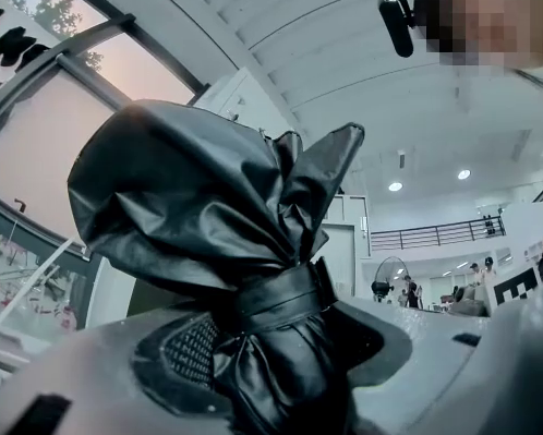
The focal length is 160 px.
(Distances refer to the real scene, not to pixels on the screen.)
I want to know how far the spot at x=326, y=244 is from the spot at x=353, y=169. ~538 centimetres
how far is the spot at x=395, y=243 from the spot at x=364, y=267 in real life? Looks like 155 centimetres.
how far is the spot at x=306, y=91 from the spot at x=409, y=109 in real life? I'd say 111 centimetres.
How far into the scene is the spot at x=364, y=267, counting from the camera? Roughly 596 centimetres from the viewpoint.
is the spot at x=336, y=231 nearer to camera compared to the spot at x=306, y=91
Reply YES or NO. YES
